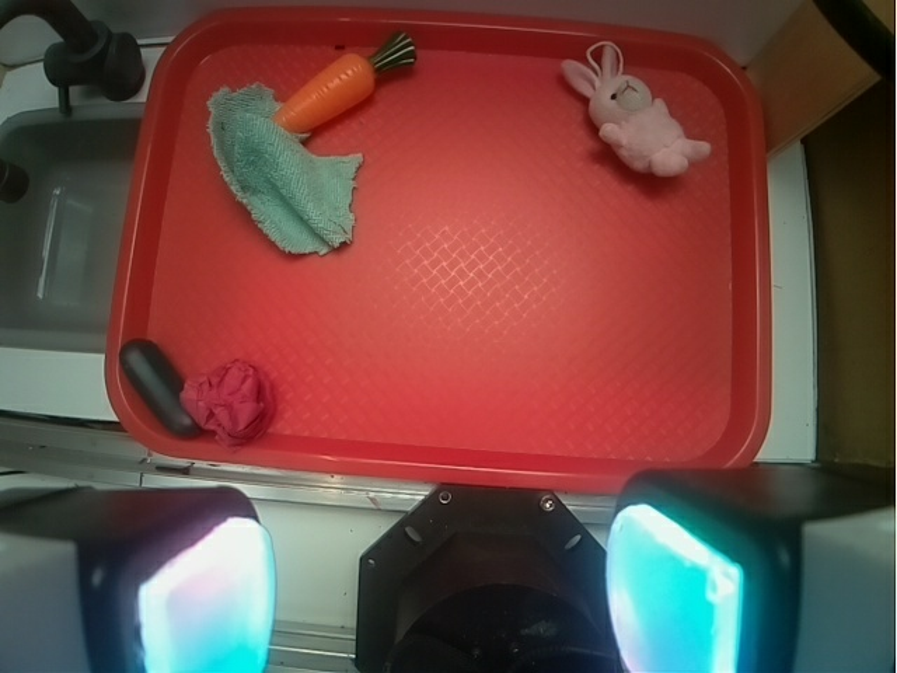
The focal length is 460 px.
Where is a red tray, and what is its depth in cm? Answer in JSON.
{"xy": [449, 421], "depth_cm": 28.5}
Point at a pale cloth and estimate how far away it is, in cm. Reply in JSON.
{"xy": [281, 177], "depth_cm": 27.6}
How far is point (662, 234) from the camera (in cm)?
29.3
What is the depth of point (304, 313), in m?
0.293
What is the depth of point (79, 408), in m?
0.295
